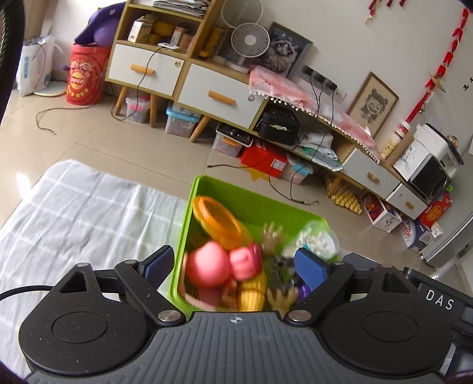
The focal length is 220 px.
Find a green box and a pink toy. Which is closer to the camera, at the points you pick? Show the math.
Green box: pixel (253, 209), depth ≈ 38.8 cm
Pink toy: pixel (245, 259), depth ≈ 25.4 cm
Comparison: 25.4 < 38.8
Closer to the camera: pink toy
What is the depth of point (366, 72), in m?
0.965
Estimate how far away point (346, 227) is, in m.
1.179
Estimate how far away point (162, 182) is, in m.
0.841
